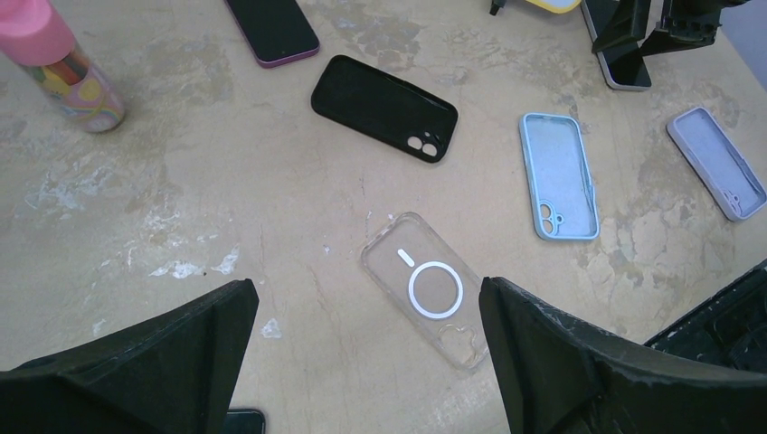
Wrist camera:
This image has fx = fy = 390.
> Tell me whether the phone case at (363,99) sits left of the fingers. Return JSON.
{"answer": true}
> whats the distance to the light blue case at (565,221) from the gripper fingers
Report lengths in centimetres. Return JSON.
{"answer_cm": 34.5}
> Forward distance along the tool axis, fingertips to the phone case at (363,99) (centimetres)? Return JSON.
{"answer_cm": 29.1}
